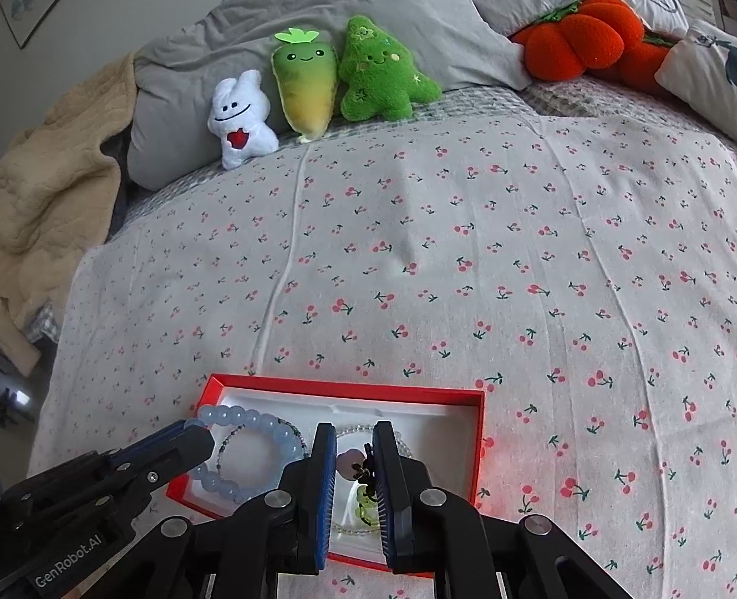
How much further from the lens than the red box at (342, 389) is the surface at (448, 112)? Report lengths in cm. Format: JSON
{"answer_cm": 29.1}
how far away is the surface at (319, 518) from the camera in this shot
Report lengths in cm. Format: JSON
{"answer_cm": 6.7}
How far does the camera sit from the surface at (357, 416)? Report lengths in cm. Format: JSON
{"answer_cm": 18.3}
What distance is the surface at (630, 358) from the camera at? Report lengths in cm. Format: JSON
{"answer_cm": 18.3}
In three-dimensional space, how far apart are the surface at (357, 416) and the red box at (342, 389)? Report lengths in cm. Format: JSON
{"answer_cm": 1.8}
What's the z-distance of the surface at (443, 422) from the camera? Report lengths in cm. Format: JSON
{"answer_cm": 16.4}
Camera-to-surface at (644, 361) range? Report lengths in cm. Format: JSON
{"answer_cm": 17.8}
